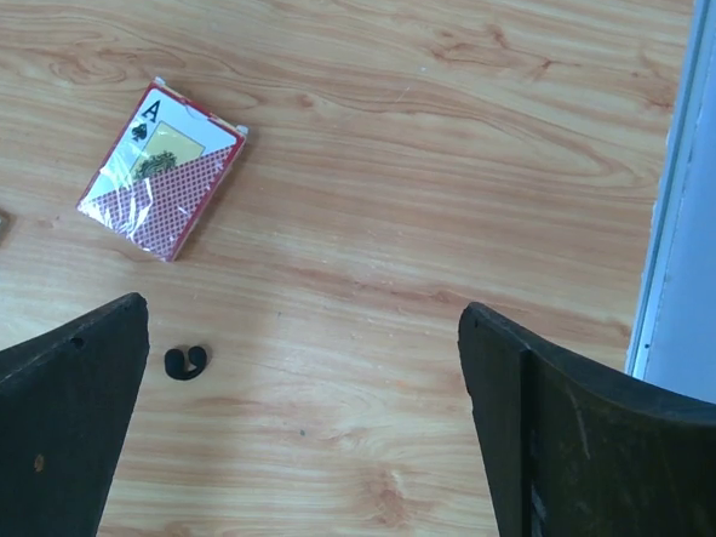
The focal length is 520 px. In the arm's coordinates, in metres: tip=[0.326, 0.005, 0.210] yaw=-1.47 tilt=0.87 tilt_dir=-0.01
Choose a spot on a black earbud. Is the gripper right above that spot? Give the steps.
Black earbud: pixel (176, 370)
Where the gripper would land: (278, 266)
Offset right in the image ≈ -0.066 m
Offset up in the image ≈ -0.065 m
Image right, in the arm's axes = (cos(yaw), sin(yaw)) = (cos(-1.47), sin(-1.47)) = (0.101, -0.995)
Image up, in the arm's axes = (-sin(yaw), cos(yaw)) = (0.995, 0.101)
Move = offset right · image right + offset up · image up = -0.066 · (0.101, -0.995) + (-0.065) · (0.995, 0.101) = (-0.071, 0.059) m
Target = tip + move = (0.326, 0.005) + (-0.071, 0.059) = (0.255, 0.064) m
Distance to move = √((-0.071)² + 0.059²) = 0.092 m
Lined up (within 0.02 m)? 0.092 ≥ 0.02, so no
